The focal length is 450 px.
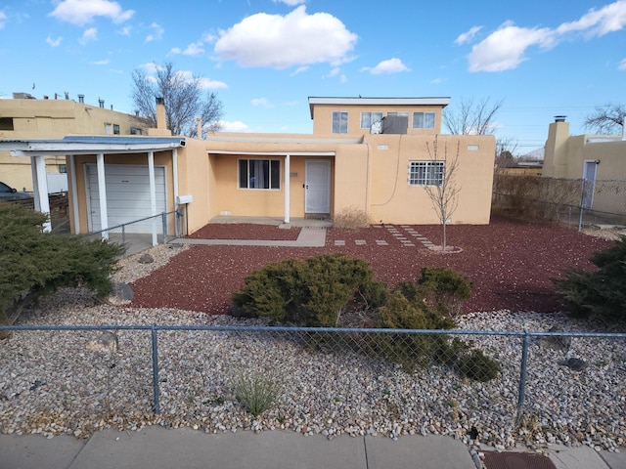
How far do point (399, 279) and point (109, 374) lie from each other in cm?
517

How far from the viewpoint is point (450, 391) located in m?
3.98

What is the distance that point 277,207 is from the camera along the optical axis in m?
16.6

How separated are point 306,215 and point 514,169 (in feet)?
60.9

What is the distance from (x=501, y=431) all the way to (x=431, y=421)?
510mm

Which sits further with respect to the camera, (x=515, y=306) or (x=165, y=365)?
(x=515, y=306)

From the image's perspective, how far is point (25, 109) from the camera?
29547mm

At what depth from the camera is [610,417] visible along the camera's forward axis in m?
3.60

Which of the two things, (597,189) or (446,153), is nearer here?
(446,153)

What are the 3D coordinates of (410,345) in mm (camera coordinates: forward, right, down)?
(4129, 902, 1029)

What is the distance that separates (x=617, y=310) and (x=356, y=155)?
1058 centimetres

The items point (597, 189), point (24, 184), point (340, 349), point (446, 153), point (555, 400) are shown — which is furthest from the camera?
point (24, 184)

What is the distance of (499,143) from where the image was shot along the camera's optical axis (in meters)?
30.6

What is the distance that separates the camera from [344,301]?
4680 millimetres

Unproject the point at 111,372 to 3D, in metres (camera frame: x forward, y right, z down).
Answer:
(4.30, -1.94, 1.34)

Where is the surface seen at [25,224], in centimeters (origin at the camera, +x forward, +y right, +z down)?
(526, -339, -12)

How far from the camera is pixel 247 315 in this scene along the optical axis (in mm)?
5980

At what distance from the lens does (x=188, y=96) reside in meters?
37.7

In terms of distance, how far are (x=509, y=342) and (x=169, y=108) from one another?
122 feet

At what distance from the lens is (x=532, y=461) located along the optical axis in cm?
307

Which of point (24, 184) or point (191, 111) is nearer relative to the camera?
point (24, 184)

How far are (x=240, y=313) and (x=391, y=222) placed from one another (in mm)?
10618

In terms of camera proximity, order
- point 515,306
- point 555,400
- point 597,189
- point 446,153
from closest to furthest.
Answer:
point 555,400, point 515,306, point 446,153, point 597,189
